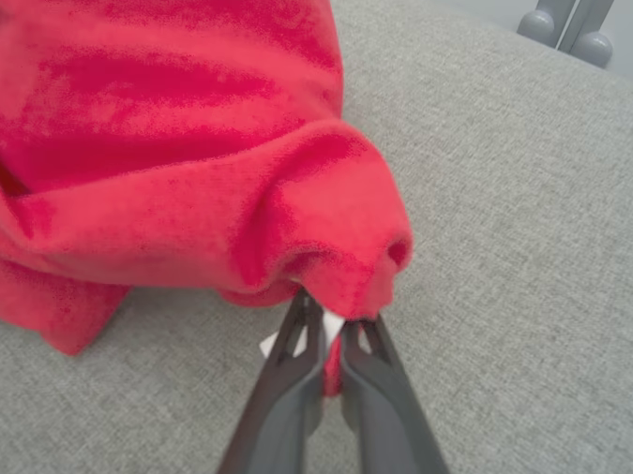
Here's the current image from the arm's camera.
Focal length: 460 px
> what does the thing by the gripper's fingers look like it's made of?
it looks like soft, fuzzy fabric.
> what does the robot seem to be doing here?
picking up or handling a cloth
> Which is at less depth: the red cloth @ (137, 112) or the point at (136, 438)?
The red cloth @ (137, 112)
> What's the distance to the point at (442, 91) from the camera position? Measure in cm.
Roughly 22.2 cm
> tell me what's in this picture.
a dark gripper is at a bunched-up red cloth over a speckled grey surface, with some grey metal-looking parts in the top right corner.
